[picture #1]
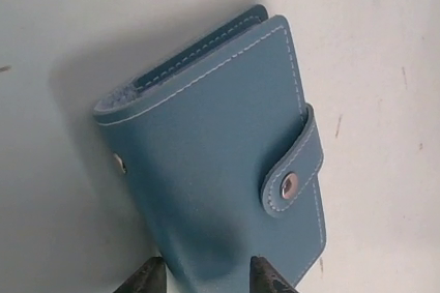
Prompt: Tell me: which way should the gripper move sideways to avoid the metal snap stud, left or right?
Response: left

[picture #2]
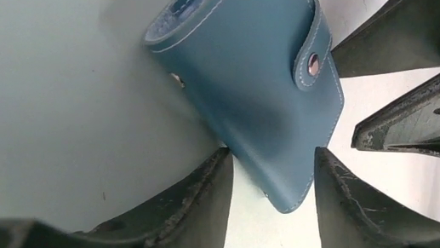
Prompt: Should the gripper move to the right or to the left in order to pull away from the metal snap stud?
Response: left

